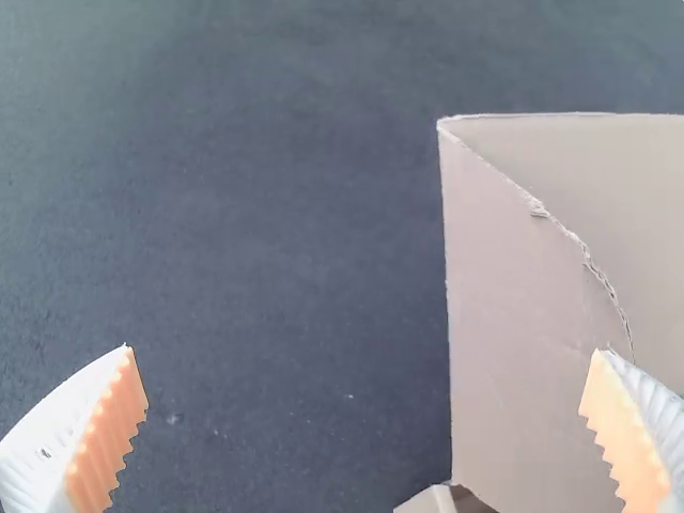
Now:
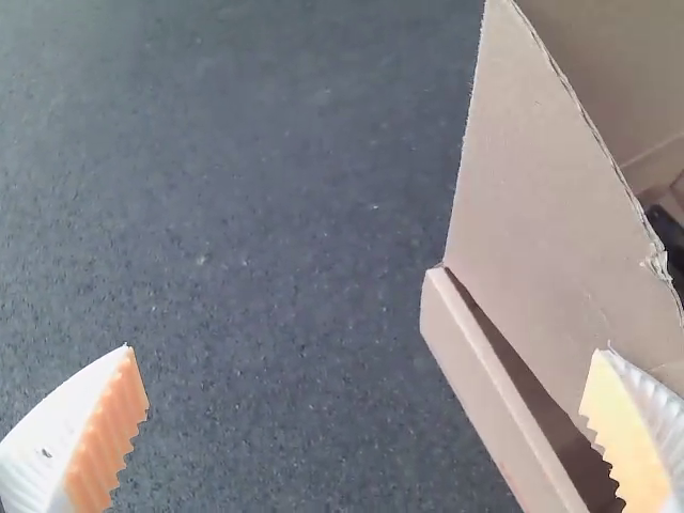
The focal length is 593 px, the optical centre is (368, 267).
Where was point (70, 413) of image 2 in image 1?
on the gripper
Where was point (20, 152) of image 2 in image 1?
out of view
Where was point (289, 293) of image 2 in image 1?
[252, 465]
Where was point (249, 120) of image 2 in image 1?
[227, 278]
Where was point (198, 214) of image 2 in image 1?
[168, 368]
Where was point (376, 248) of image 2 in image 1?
[340, 434]
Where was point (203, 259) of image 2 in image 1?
[174, 418]
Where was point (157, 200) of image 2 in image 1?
[128, 343]
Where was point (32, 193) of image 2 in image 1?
out of view
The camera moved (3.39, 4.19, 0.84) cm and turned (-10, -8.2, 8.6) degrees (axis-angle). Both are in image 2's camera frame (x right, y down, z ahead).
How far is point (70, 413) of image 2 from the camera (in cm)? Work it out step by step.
Match in image 1: it moves with the camera, so can't triangulate
Estimated depth ~ 9.8 cm
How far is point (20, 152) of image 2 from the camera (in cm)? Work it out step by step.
Match in image 1: out of view, so can't triangulate
Estimated depth ~ 33.4 cm
